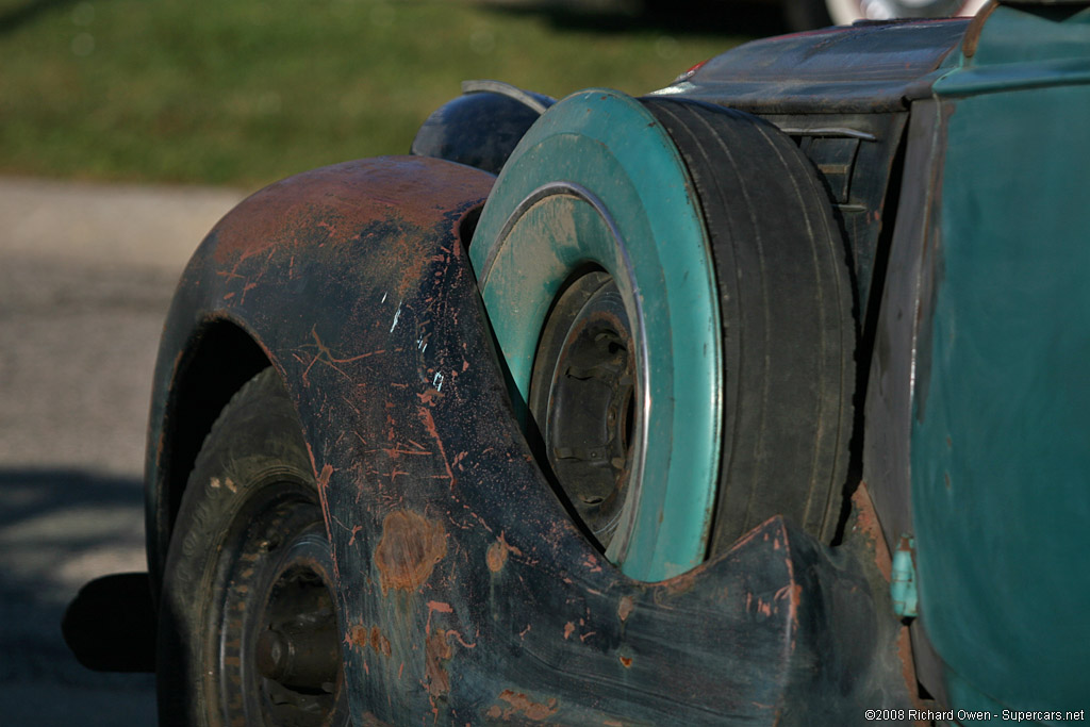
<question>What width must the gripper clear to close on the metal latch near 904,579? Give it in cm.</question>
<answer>3.1 cm</answer>
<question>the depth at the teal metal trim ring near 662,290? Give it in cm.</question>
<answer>247.0 cm</answer>
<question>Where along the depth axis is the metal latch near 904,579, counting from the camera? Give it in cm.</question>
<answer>234.4 cm</answer>
